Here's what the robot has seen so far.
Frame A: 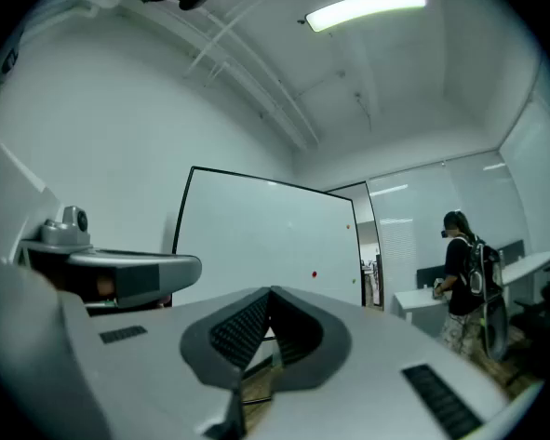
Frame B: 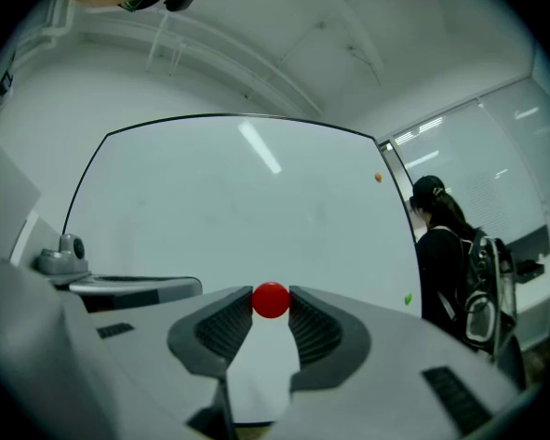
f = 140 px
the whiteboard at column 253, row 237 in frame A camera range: 70.7cm
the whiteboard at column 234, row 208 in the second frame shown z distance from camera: 30.1cm
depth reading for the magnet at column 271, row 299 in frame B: 10.5cm
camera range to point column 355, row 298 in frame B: 27.7cm
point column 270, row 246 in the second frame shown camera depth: 28.8cm
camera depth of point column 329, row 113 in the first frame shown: 203.6cm
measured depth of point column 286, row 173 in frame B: 35.4cm
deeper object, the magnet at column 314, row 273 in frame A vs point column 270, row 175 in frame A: point column 270, row 175 in frame A
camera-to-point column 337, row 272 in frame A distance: 84.8cm
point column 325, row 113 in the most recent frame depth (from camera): 186.2cm
